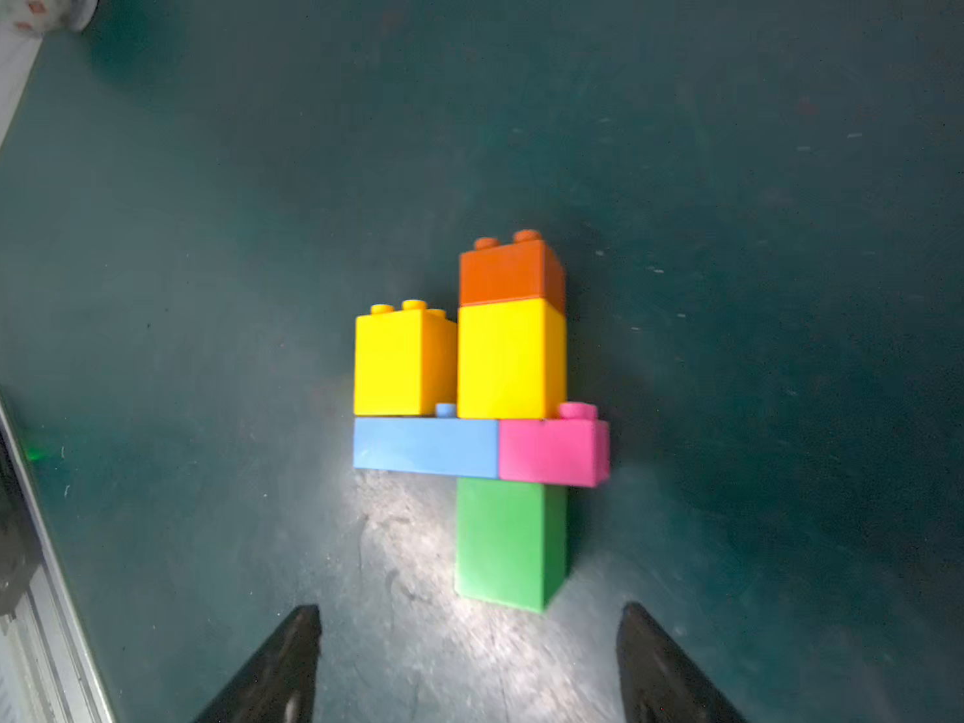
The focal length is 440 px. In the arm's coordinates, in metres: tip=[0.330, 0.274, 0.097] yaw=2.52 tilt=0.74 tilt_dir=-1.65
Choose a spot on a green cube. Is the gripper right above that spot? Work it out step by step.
Green cube: pixel (510, 540)
Spot straight below the gripper: (529, 574)
Offset right in the picture ~ -0.006 m
Offset up in the picture ~ 0.010 m
Picture right, in the arm's axes = (cos(yaw), sin(yaw)) = (cos(2.52), sin(2.52)) = (-0.813, 0.582)
Picture up, in the arm's axes = (-sin(yaw), cos(yaw)) = (-0.582, -0.813)
Move = offset right * picture right + offset up * picture up = -0.006 * (-0.813, 0.582) + 0.010 * (-0.582, -0.813) = (-0.001, -0.012) m
Goal = tip + move = (0.330, 0.274) + (-0.001, -0.012) = (0.329, 0.262) m
Length of the move = sqrt((-0.001)**2 + (-0.012)**2) = 0.012 m
Lined up (within 0.02 m)? 0.012 < 0.02, so yes
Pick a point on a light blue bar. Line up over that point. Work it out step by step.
Light blue bar: pixel (424, 448)
Spot straight below the gripper: (529, 574)
Offset right in the picture ~ -0.037 m
Offset up in the picture ~ 0.039 m
Picture right, in the arm's axes = (cos(yaw), sin(yaw)) = (cos(2.52), sin(2.52)) = (-0.813, 0.582)
Picture up, in the arm's axes = (-sin(yaw), cos(yaw)) = (-0.582, -0.813)
Move = offset right * picture right + offset up * picture up = -0.037 * (-0.813, 0.582) + 0.039 * (-0.582, -0.813) = (0.007, -0.053) m
Goal = tip + move = (0.330, 0.274) + (0.007, -0.053) = (0.337, 0.221) m
Length of the move = sqrt(0.007**2 + (-0.053)**2) = 0.053 m
Already lined up (within 0.02 m)? 0.053 >= 0.02, so no
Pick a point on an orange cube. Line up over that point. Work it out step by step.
Orange cube: pixel (510, 275)
Spot straight below the gripper: (529, 574)
Offset right in the picture ~ -0.002 m
Offset up in the picture ~ 0.096 m
Picture right, in the arm's axes = (cos(yaw), sin(yaw)) = (cos(2.52), sin(2.52)) = (-0.813, 0.582)
Picture up, in the arm's axes = (-sin(yaw), cos(yaw)) = (-0.582, -0.813)
Move = offset right * picture right + offset up * picture up = -0.002 * (-0.813, 0.582) + 0.096 * (-0.582, -0.813) = (-0.054, -0.079) m
Goal = tip + move = (0.330, 0.274) + (-0.054, -0.079) = (0.276, 0.195) m
Length of the move = sqrt((-0.054)**2 + (-0.079)**2) = 0.096 m
Already lined up (within 0.02 m)? 0.096 >= 0.02, so no
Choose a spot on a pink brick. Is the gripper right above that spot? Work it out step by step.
Pink brick: pixel (554, 451)
Spot straight below the gripper: (529, 574)
Offset right in the picture ~ 0.011 m
Offset up in the picture ~ 0.038 m
Picture right, in the arm's axes = (cos(yaw), sin(yaw)) = (cos(2.52), sin(2.52)) = (-0.813, 0.582)
Picture up, in the arm's axes = (-sin(yaw), cos(yaw)) = (-0.582, -0.813)
Move = offset right * picture right + offset up * picture up = 0.011 * (-0.813, 0.582) + 0.038 * (-0.582, -0.813) = (-0.031, -0.024) m
Goal = tip + move = (0.330, 0.274) + (-0.031, -0.024) = (0.299, 0.250) m
Length of the move = sqrt((-0.031)**2 + (-0.024)**2) = 0.039 m
Lined up (within 0.02 m)? 0.039 >= 0.02, so no
